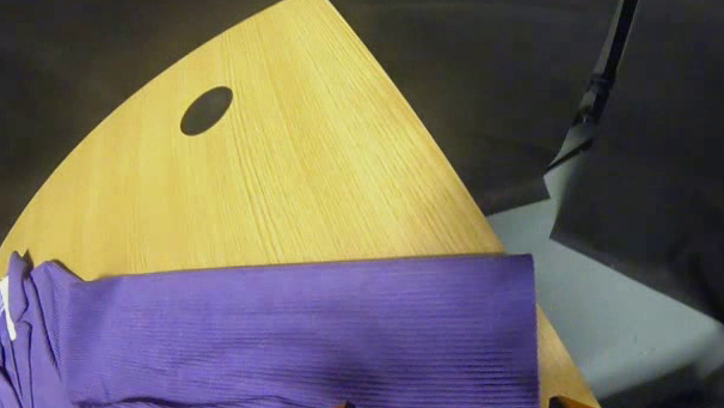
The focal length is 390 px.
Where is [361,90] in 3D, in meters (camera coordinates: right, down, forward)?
(-0.003, -0.090, 0.261)

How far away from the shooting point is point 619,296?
752 mm

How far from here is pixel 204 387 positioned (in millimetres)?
195

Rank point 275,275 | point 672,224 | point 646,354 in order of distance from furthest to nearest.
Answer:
1. point 646,354
2. point 672,224
3. point 275,275

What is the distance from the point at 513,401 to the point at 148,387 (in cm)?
23.2

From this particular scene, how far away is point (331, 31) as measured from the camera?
0.311 m

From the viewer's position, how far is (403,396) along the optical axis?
0.158 m

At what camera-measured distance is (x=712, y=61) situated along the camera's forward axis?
0.318 meters

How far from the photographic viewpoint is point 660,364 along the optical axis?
631mm

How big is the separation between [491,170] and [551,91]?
26.7 cm

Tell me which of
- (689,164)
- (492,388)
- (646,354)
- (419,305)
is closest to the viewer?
(492,388)

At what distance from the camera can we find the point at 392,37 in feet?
1.492

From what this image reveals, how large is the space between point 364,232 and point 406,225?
0.023 metres

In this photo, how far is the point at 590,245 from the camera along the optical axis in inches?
32.53

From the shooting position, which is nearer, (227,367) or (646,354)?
(227,367)

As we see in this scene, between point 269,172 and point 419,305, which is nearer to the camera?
point 419,305

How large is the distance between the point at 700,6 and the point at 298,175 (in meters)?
0.518

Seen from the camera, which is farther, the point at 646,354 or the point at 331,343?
the point at 646,354

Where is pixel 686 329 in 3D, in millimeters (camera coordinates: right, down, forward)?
(772, 324, 638)

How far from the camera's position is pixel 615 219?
27.83 inches

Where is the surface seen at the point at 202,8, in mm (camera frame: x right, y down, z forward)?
(-181, -238, 336)

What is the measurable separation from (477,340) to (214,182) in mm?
212

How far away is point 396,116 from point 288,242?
0.358ft
